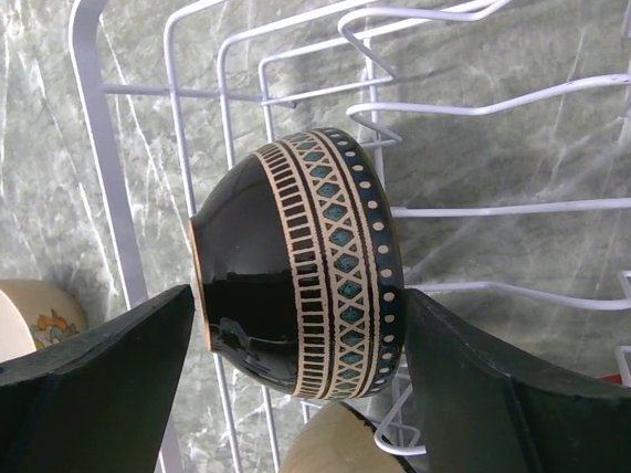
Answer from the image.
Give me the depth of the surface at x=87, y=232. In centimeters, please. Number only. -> 38.3
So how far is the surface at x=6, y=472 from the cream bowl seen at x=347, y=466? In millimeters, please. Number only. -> 135
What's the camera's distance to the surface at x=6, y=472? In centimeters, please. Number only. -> 6.3
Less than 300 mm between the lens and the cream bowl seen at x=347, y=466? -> yep
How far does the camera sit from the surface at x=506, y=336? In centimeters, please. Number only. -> 22.0
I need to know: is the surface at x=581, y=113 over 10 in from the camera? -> nope
